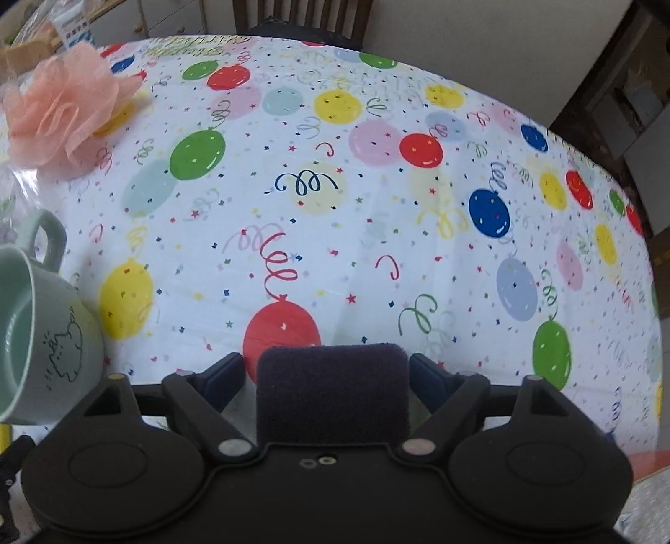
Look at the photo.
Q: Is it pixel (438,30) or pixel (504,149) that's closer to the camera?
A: The nearer one is pixel (504,149).
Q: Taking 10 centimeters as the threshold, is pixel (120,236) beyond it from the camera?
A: yes
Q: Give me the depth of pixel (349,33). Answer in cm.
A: Somewhere near 67.7 centimeters.
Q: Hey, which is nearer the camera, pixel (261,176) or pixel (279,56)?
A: Pixel (261,176) is in front.
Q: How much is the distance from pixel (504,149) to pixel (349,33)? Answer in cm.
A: Approximately 74.4 centimeters.
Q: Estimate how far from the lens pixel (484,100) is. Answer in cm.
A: Depth: 26.2 centimeters.
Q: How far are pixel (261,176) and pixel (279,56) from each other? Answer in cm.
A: About 17.5 centimeters apart.
